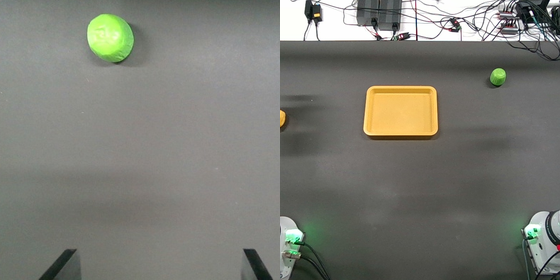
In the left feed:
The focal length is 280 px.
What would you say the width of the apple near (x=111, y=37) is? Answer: Approx. 0.079 m.
